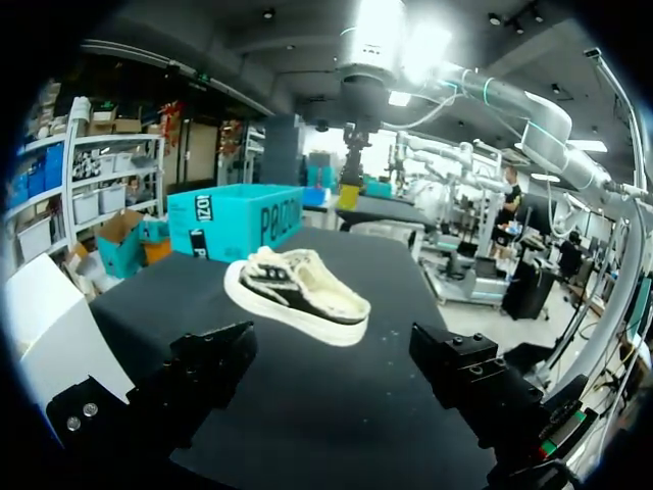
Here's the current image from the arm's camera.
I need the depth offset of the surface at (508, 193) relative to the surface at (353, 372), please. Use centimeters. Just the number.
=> 121.3
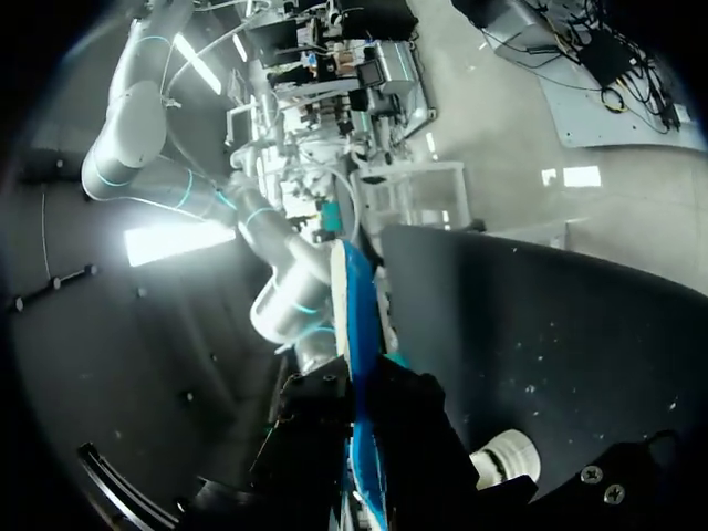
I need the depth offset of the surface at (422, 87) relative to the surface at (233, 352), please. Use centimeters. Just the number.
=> -221.0
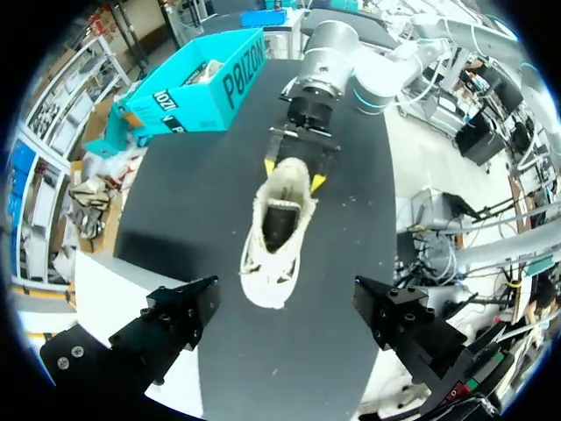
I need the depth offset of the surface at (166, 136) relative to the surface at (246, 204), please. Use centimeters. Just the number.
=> 6.1
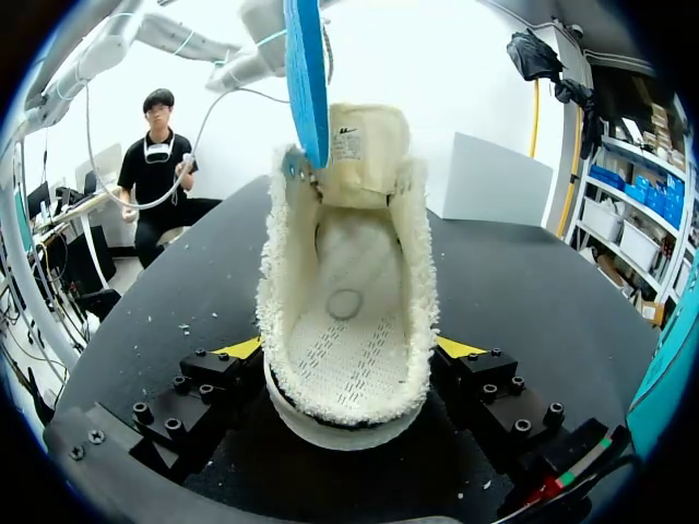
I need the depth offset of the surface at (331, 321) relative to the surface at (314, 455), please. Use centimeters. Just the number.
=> 6.2
